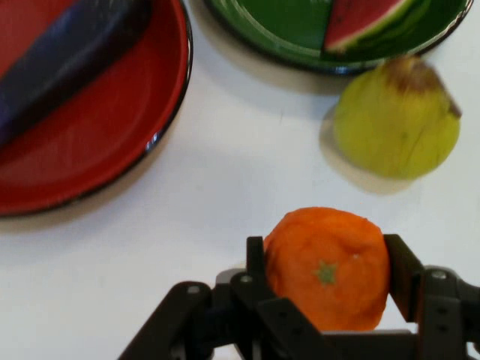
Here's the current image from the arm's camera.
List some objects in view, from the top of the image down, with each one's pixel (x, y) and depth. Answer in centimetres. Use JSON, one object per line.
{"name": "watermelon slice", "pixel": [351, 22], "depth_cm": 34.6}
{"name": "watermelon slice", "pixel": [405, 24], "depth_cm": 34.2}
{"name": "green plate", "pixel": [291, 32], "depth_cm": 36.6}
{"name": "dark purple eggplant", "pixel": [89, 36], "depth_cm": 31.9}
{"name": "yellow-green pear", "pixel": [397, 118], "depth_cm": 26.8}
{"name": "red plate", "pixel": [106, 129], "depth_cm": 33.8}

